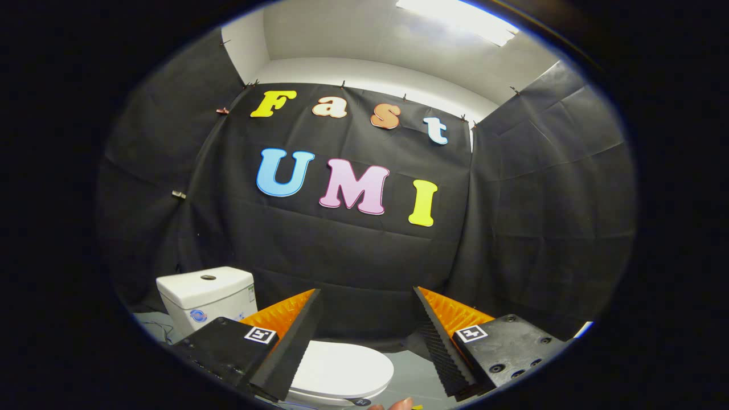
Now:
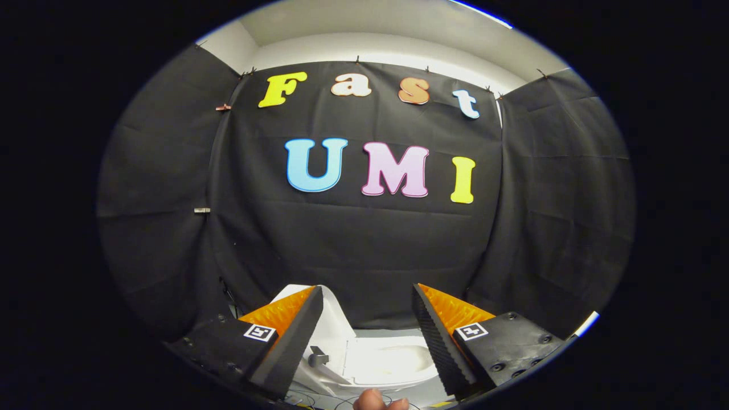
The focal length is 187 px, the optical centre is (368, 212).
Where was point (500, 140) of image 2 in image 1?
[468, 167]
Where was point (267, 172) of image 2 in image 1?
[241, 173]
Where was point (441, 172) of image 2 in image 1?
[399, 193]
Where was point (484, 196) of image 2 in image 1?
[446, 221]
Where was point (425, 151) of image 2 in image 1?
[385, 172]
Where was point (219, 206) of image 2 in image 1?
[194, 196]
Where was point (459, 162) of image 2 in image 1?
[421, 185]
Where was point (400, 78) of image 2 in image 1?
[375, 104]
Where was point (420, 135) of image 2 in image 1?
[383, 157]
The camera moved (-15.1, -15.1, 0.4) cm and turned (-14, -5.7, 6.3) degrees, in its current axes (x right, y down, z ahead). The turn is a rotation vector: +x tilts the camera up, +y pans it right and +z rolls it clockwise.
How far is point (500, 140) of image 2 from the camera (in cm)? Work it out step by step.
Match in image 1: (468, 167)
Lens distortion: too large to triangulate
Estimated depth ≈ 97.3 cm
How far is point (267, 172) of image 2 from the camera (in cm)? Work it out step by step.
Match in image 1: (241, 173)
Lens distortion: too large to triangulate
Estimated depth ≈ 85.0 cm
